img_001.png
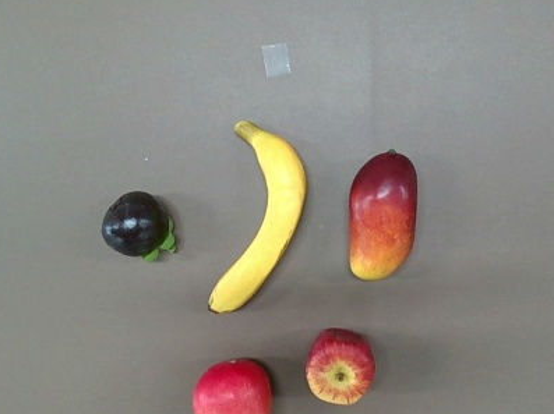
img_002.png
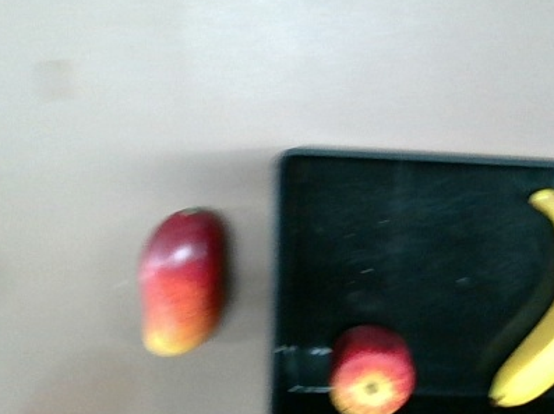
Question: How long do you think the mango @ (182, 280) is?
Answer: I'd put the mango @ (182, 280) at 11.1 cm.

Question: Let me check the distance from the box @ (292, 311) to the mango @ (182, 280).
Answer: Just about 11.1 cm.

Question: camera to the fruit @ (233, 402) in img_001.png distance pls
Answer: About 50.6 cm from the camera.

